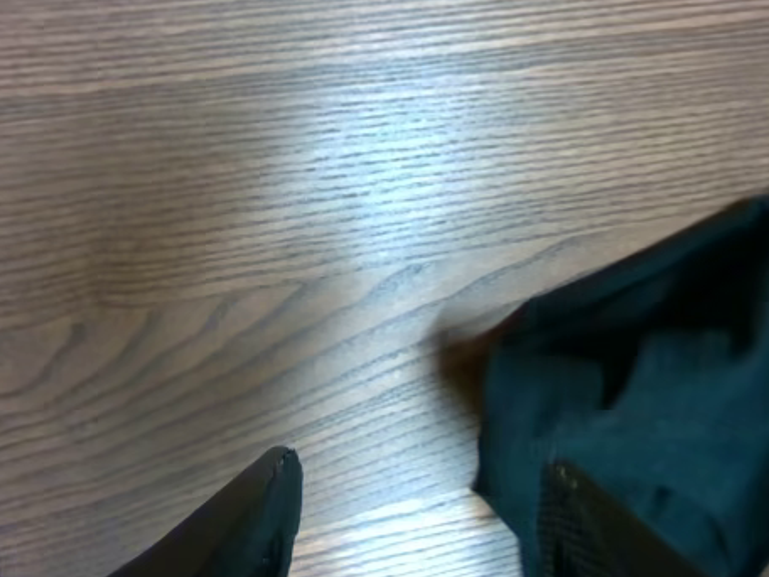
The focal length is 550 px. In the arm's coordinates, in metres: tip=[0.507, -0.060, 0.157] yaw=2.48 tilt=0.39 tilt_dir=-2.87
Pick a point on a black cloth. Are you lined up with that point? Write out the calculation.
Black cloth: at (682, 380)
Going straight down, the gripper lands at: (338, 305)
Error right in the image ≈ 0.170 m
Error up in the image ≈ -0.041 m
Image right, in the arm's axes = (cos(yaw), sin(yaw)) = (cos(2.48), sin(2.48)) = (-0.789, 0.614)
Image up, in the arm's axes = (-sin(yaw), cos(yaw)) = (-0.614, -0.789)
Move = error right * image right + error up * image up = 0.170 * (-0.789, 0.614) + (-0.041) * (-0.614, -0.789) = (-0.109, 0.137) m
Target = tip + move = (0.507, -0.060) + (-0.109, 0.137) = (0.398, 0.077) m
Length of the move = sqrt((-0.109)^2 + 0.137^2) = 0.175 m
Lined up (within 0.02 m)? 0.175 >= 0.02, so no
